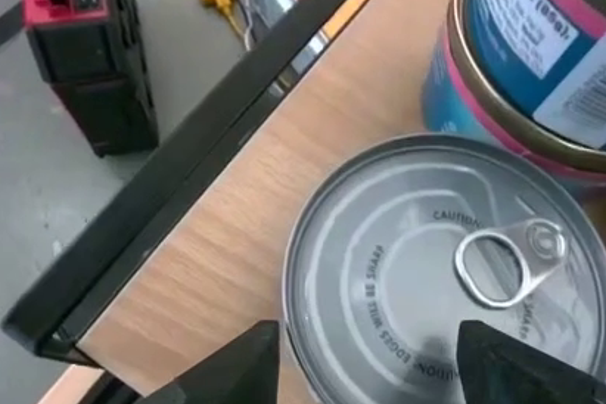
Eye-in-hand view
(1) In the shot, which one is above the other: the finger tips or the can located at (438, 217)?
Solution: the can located at (438, 217)
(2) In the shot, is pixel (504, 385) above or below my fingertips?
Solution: below
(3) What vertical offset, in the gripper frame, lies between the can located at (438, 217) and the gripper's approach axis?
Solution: up 2.2 cm
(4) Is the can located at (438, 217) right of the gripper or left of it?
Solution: right
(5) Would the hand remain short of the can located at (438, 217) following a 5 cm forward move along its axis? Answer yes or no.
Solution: no
